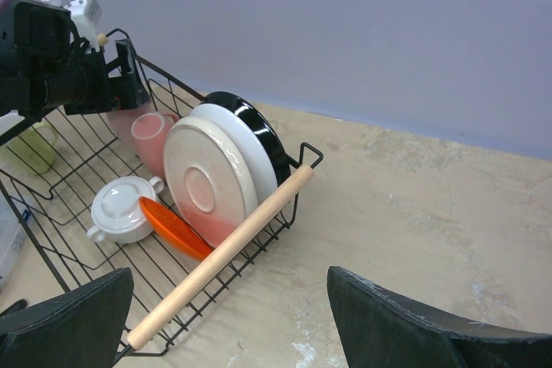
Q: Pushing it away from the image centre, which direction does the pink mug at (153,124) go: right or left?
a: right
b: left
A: b
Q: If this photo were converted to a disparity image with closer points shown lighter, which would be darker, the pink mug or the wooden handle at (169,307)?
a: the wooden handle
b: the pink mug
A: b
